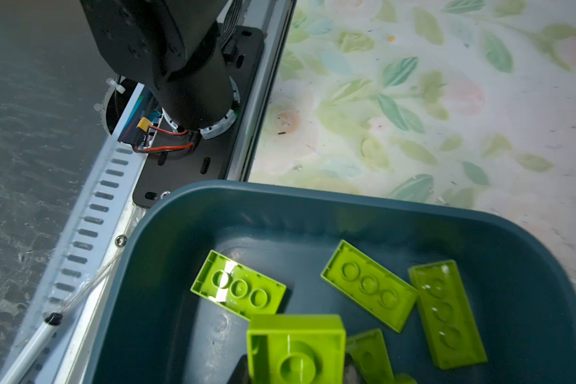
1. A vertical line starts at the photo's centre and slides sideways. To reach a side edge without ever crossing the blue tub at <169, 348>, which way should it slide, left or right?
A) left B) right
B)
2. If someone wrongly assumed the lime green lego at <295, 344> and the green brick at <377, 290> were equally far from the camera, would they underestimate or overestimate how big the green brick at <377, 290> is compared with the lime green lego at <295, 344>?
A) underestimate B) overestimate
A)
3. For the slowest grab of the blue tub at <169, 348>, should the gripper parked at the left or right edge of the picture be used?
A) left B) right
B)
